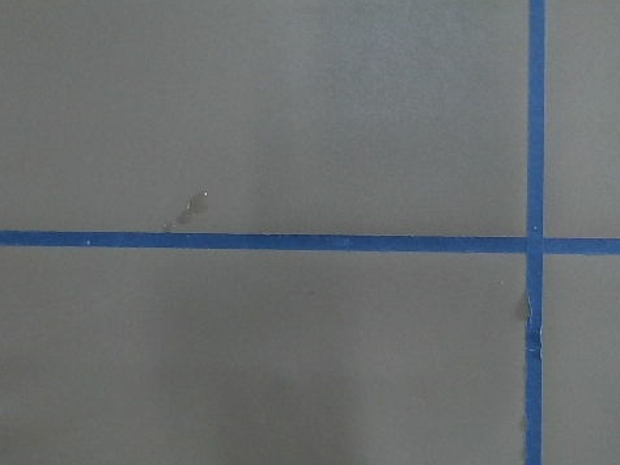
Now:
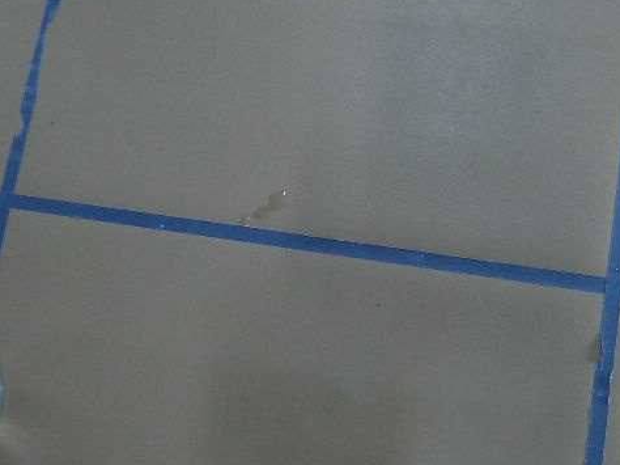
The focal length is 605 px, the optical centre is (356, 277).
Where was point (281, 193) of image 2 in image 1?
[202, 194]
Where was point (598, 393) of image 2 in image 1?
[530, 349]
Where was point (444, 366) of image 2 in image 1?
[382, 343]
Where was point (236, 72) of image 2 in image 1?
[139, 78]
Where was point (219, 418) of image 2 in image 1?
[171, 423]
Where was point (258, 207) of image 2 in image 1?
[181, 212]
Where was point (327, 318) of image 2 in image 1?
[264, 312]
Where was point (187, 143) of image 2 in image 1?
[101, 156]
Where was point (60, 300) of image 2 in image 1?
out of view
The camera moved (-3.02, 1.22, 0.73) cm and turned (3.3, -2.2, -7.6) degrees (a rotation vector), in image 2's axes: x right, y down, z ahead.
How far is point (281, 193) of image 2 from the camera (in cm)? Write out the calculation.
Same point in image 1: (202, 194)
Lens distortion: small
With the camera's turn undone = (202, 194) rotated by (-3.3, 2.2, 7.6) degrees = (237, 212)
Disparity in x = 237 - 281 = -44 px
Pixels from centre = 237 - 356 = -119 px
Depth = (focal length × move right - pixels from centre × move ahead) / disparity = (605 × (-3.02) - (-119) × 0.73) / (-44) = (-1827.1 - (-86.87)) / (-44) = -1740.23 / (-44) = 39.6 cm
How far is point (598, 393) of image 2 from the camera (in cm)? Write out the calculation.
Same point in image 1: (530, 349)
Lens distortion: small
With the camera's turn undone = (530, 349) rotated by (-3.3, 2.2, 7.6) degrees = (544, 410)
Disparity in x = 544 - 598 = -54 px
Pixels from centre = 544 - 356 = 188 px
Depth = (focal length × move right - pixels from centre × move ahead) / disparity = (605 × (-3.02) - 188 × 0.73) / (-54) = (-1827.1 - 137.24) / (-54) = -1964.34 / (-54) = 36.4 cm
